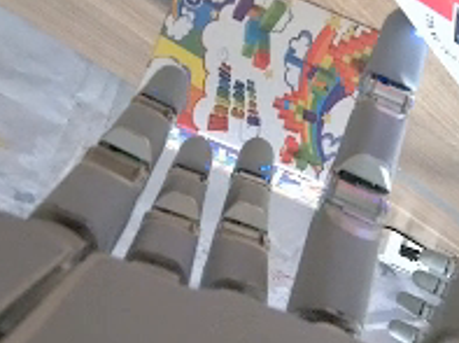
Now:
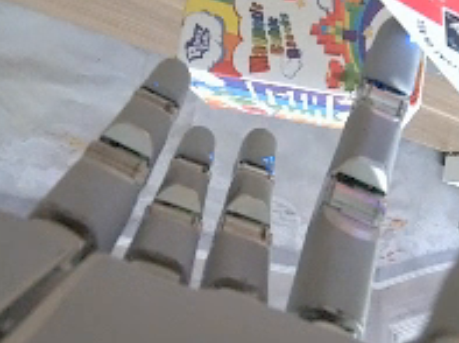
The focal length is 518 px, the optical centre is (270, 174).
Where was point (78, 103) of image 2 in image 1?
[6, 99]
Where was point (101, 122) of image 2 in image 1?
[27, 123]
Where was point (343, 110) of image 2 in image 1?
[289, 183]
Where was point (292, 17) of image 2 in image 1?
[258, 86]
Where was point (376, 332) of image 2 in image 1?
out of view
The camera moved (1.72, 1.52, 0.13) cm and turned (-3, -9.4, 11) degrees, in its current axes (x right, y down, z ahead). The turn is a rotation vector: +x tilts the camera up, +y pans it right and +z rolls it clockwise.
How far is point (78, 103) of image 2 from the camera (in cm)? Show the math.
Same point in image 1: (6, 99)
Lens distortion: small, but non-square pixels can throw off triangulation
Depth ≈ 56.1 cm
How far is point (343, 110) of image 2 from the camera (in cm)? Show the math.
Same point in image 1: (289, 183)
Lens distortion: small, but non-square pixels can throw off triangulation
Depth ≈ 28.8 cm
